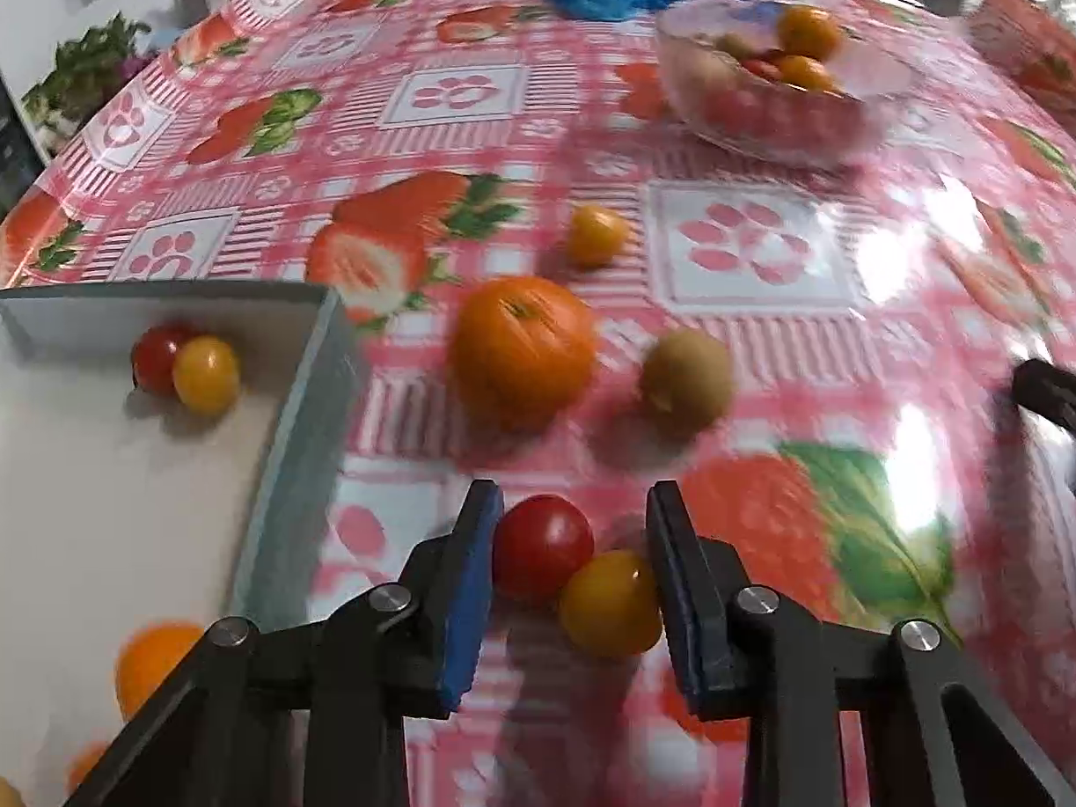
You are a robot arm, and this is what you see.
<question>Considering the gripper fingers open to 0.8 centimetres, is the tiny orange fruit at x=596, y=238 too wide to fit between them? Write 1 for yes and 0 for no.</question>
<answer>1</answer>
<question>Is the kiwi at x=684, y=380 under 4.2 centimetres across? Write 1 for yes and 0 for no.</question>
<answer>1</answer>
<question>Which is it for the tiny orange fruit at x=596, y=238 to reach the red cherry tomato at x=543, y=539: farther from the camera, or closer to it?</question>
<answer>closer</answer>
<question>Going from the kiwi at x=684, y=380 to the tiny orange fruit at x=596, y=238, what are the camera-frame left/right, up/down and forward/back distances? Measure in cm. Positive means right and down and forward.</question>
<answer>-2.0, -4.4, 4.1</answer>
